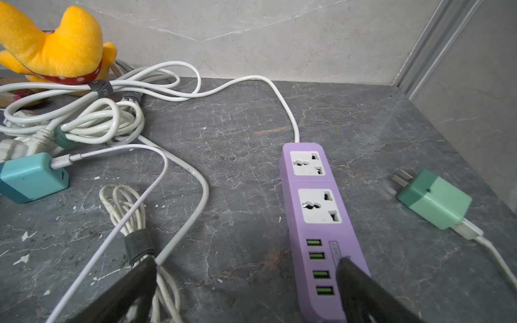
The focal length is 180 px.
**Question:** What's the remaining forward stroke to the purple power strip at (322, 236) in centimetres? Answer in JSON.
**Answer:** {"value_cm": 4.9}

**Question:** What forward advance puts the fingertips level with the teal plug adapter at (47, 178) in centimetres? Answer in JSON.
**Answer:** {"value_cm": 9.9}

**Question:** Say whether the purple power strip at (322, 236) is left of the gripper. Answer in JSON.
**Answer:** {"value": false}

